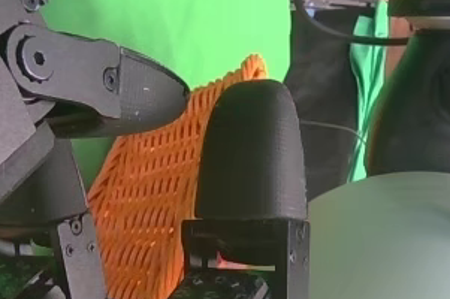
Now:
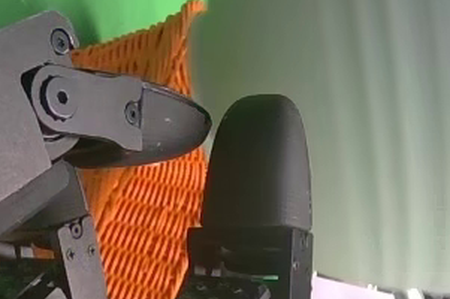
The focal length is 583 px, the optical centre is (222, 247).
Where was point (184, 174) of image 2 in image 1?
hidden
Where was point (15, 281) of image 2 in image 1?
on the gripper
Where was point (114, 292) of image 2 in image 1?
out of view
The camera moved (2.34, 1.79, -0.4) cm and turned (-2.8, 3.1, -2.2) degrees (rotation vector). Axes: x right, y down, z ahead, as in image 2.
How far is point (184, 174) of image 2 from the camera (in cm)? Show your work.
In image 1: hidden, so can't triangulate
Depth ≈ 50.3 cm
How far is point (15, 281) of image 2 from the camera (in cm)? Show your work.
In image 1: it moves with the camera, so can't triangulate
Depth ≈ 16.8 cm
